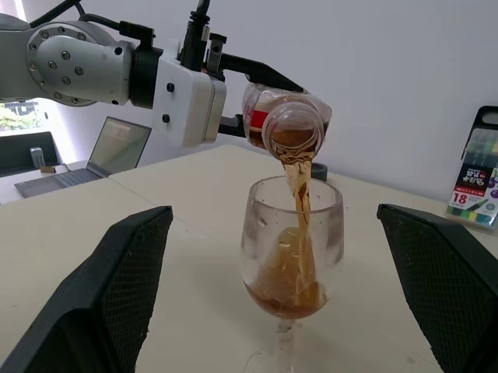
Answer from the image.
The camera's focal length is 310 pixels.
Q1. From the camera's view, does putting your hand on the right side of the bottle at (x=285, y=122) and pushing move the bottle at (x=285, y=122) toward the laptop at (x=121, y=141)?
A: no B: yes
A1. B

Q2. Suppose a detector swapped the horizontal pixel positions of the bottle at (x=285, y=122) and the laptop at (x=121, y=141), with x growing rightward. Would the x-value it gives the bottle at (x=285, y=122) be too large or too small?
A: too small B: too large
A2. A

